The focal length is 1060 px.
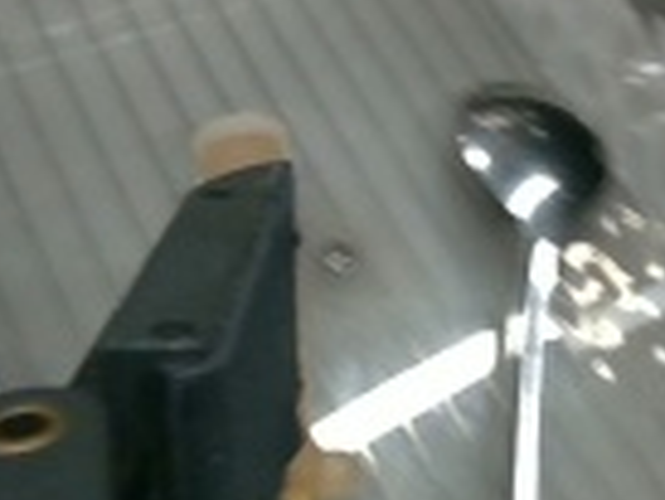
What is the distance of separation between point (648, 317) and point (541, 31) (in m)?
0.078

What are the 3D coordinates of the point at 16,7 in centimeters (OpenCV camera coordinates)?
(-7.5, -5.9, 25.6)

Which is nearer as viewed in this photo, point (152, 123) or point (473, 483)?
point (473, 483)

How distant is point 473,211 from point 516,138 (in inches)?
0.78

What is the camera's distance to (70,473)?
0.065 m

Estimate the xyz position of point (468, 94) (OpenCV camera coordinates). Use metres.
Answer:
(0.033, -0.038, 0.253)

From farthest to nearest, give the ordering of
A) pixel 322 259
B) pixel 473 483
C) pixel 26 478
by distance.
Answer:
pixel 322 259 > pixel 473 483 > pixel 26 478

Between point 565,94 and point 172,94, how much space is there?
0.096 meters

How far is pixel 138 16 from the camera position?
260 mm

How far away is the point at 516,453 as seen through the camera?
0.218 meters

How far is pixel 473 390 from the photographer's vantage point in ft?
0.731

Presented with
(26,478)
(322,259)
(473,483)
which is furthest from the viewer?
(322,259)

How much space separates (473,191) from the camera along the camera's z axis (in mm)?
246

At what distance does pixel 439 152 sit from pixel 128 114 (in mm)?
73

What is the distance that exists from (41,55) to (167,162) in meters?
0.041

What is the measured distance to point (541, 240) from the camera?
0.238m

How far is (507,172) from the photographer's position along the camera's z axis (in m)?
0.237

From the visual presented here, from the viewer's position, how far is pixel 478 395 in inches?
8.76

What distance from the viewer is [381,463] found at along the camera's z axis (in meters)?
0.213

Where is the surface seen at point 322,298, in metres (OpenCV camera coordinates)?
(-0.001, 0.010, 0.229)

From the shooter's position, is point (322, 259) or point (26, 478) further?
point (322, 259)

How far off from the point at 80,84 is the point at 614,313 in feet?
0.438
